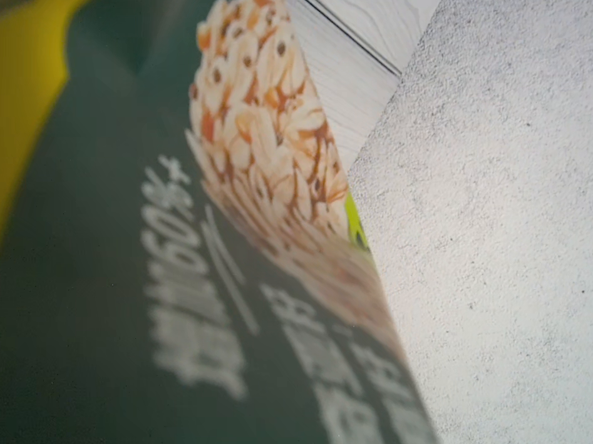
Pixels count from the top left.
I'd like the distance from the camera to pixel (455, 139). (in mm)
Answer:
458 mm.
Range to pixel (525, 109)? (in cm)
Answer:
44.0 cm.
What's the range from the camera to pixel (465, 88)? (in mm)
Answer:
446 mm.
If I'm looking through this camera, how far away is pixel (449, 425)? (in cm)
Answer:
53.5 cm.
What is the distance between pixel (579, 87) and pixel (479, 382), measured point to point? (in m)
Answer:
0.316 m.
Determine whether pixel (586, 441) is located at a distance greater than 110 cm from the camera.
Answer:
No.
